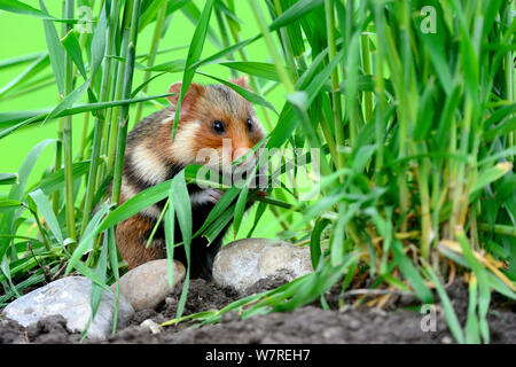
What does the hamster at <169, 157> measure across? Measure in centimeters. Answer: 9.4
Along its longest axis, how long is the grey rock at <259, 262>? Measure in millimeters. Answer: 77
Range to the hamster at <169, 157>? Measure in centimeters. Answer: 94.5
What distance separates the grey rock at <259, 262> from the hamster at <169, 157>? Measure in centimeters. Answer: 14.3
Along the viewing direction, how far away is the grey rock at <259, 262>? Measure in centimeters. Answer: 86.2
